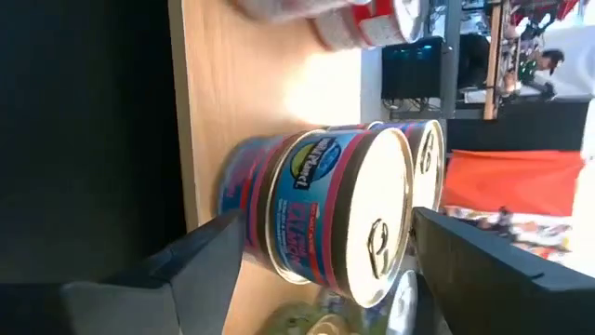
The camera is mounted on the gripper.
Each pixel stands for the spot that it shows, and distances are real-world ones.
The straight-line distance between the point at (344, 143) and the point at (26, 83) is 14 centimetres.
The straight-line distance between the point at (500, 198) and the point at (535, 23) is 148 centimetres.
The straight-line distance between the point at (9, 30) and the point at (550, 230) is 345 centimetres.
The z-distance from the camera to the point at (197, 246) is 7 centimetres.
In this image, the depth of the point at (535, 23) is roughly 241 centimetres.
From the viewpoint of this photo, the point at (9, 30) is 13 centimetres away.
